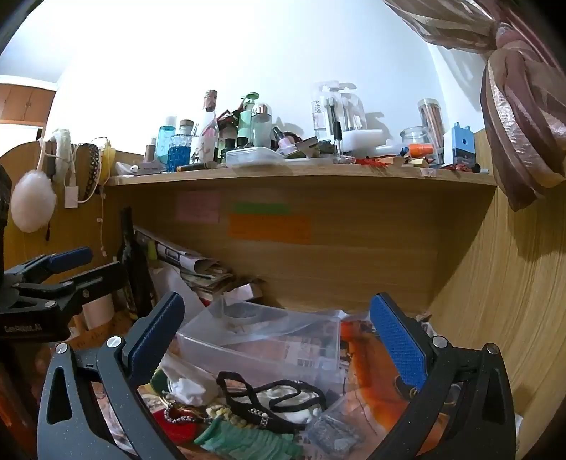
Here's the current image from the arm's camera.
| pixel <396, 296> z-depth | 0.47 metres |
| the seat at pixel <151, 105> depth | can't see any seat |
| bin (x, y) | <254, 345> |
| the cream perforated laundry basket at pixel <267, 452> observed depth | not in frame |
